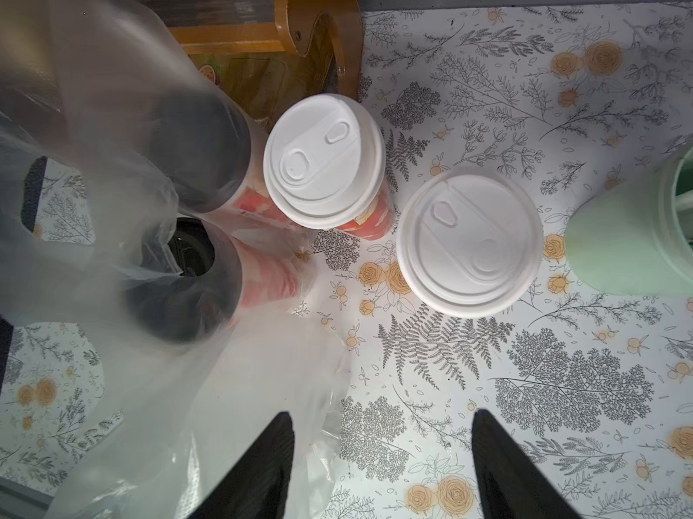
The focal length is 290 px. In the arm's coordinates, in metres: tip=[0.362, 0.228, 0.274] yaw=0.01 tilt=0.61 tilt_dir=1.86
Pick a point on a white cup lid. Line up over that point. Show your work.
White cup lid: pixel (468, 251)
Going straight down, the gripper lands at: (421, 335)
Error right in the image ≈ 0.038 m
Error up in the image ≈ 0.067 m
Image right, in the arm's axes = (cos(yaw), sin(yaw)) = (cos(0.01), sin(0.01)) = (1.000, 0.010)
Image up, in the arm's axes = (-sin(yaw), cos(yaw)) = (-0.010, 1.000)
Move = error right · image right + error up · image up = 0.038 · (1.000, 0.010) + 0.067 · (-0.010, 1.000) = (0.037, 0.067) m
Goal = tip + move = (0.362, 0.228) + (0.037, 0.067) = (0.399, 0.295) m
Length of the move = √(0.037² + 0.067²) = 0.077 m
Already lined up (within 0.02 m)? 0.077 ≥ 0.02, so no
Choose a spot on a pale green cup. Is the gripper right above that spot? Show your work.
Pale green cup: pixel (630, 253)
Going straight down, the gripper lands at: (421, 335)
Error right in the image ≈ 0.167 m
Error up in the image ≈ 0.074 m
Image right, in the arm's axes = (cos(yaw), sin(yaw)) = (cos(0.01), sin(0.01)) = (1.000, 0.010)
Image up, in the arm's axes = (-sin(yaw), cos(yaw)) = (-0.010, 1.000)
Move = error right · image right + error up · image up = 0.167 · (1.000, 0.010) + 0.074 · (-0.010, 1.000) = (0.166, 0.076) m
Goal = tip + move = (0.362, 0.228) + (0.166, 0.076) = (0.528, 0.304) m
Length of the move = √(0.166² + 0.076²) = 0.183 m
Lined up (within 0.02 m)? 0.183 ≥ 0.02, so no
